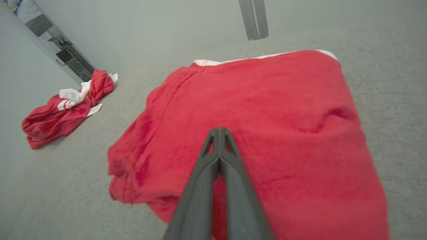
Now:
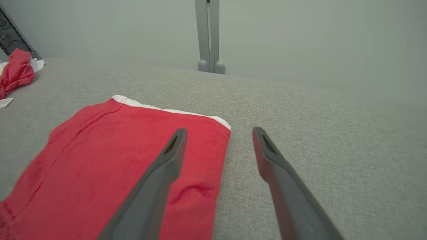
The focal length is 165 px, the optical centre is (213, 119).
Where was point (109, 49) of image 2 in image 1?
[162, 59]
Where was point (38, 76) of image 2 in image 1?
[116, 85]
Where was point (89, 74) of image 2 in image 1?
[157, 70]
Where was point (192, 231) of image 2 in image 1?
[360, 159]
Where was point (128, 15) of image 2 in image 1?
[172, 20]
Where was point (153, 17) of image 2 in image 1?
[195, 13]
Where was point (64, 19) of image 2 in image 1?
[121, 43]
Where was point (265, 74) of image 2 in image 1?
[328, 33]
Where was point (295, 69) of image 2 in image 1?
[366, 16]
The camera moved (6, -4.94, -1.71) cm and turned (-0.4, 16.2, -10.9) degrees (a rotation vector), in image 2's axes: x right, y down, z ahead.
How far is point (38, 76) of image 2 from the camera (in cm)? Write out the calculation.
Match in image 1: (116, 85)
Lens distortion: too large to triangulate
Depth by eye: about 34.8 cm
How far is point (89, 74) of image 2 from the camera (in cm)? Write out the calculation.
Match in image 1: (157, 70)
Lens distortion: small
Corrected for the turn = (157, 70) rotated by (0.4, -16.2, 10.9) degrees = (111, 46)
Parallax in y = 46 - 74 = -28 px
Pixels from centre = 46 - 119 = -73 px
Depth = (focal length * move down - pixels from centre * move ahead) / parallax = (165 * (-4.94) - (-73) * (-1.71)) / (-28) = (-815.1 - 124.83) / (-28) = -939.93 / (-28) = 33.6 cm
